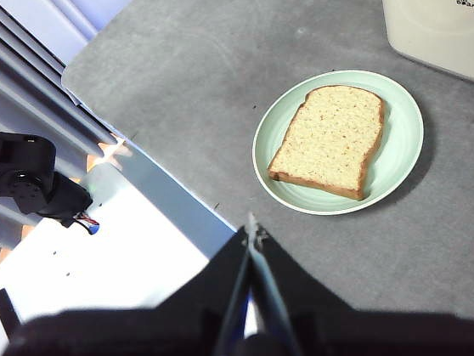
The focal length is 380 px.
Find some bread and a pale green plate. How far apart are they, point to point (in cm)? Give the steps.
Bread: pixel (333, 136), depth ≈ 44.8 cm
Pale green plate: pixel (395, 158), depth ≈ 42.3 cm
Gap in the image plane ≈ 6.8 cm
Depth gap = 44.8 − 42.3 = 2.5 cm
Total distance = √(gap in the image plane² + depth gap²) = √(6.8² + 2.5²) = 7.2 cm
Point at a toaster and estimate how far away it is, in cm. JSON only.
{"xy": [450, 9], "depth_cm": 36.1}
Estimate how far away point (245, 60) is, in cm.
60.2
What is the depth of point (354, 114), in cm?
45.1
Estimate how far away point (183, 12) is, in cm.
73.2
